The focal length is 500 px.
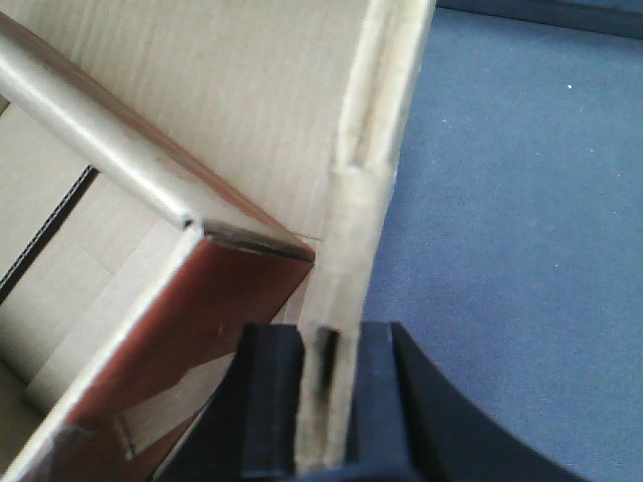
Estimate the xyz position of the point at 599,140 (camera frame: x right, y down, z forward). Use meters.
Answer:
(0.348, -0.107, 0.626)

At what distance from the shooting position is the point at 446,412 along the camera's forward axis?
77 millimetres

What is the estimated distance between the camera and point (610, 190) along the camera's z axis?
585 mm

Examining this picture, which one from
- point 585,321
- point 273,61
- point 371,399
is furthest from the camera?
point 585,321

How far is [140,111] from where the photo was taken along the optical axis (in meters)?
0.277

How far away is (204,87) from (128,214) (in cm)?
8.2

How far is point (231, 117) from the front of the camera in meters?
0.267

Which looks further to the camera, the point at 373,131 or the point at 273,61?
the point at 273,61

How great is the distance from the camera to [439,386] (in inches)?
3.37

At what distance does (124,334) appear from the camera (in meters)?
0.121

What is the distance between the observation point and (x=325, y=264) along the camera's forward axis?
0.091m

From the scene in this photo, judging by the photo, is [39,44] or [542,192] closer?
[39,44]

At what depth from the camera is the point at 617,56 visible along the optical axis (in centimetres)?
69.9

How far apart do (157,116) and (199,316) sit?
16.4cm

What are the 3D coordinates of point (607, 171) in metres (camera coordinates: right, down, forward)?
(0.342, -0.065, 0.599)

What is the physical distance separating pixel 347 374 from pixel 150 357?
6.9 cm

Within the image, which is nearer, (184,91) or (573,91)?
(184,91)

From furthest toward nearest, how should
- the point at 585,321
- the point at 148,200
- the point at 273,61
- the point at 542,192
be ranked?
the point at 542,192, the point at 585,321, the point at 273,61, the point at 148,200

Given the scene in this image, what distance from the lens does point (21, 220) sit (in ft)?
0.934

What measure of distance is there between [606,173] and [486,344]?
0.275 metres

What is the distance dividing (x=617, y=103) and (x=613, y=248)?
229 millimetres

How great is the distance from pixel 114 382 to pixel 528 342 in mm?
453

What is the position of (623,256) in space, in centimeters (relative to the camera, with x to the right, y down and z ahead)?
(32.5, 3.4, 53.8)
